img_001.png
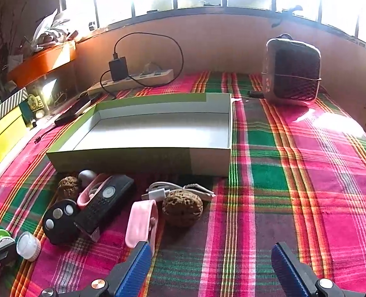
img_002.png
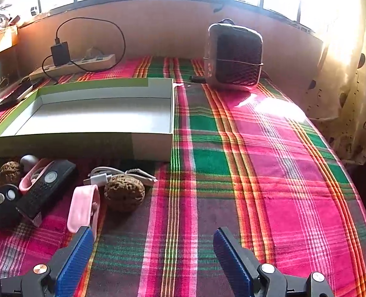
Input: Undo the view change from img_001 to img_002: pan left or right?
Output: Left
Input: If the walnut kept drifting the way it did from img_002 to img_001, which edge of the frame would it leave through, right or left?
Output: Right
